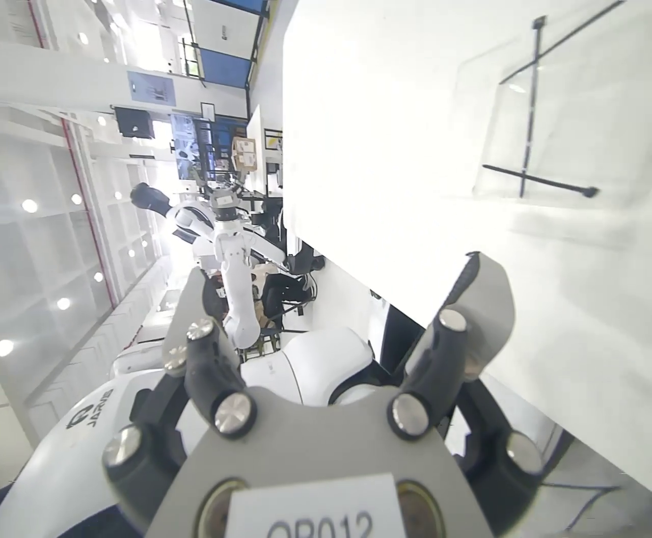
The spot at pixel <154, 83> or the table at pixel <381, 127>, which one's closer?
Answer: The table at pixel <381, 127>, by the look of it.
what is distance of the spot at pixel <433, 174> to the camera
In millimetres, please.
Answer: The depth is 244 mm.
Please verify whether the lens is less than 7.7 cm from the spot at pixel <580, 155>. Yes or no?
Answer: no
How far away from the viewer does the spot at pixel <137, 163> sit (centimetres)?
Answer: 489.3 cm from the camera.
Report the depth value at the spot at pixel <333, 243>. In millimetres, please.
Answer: Maybe 484 mm.
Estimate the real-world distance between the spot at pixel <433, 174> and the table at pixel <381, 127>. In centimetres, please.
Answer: It comes to 12.2 cm.
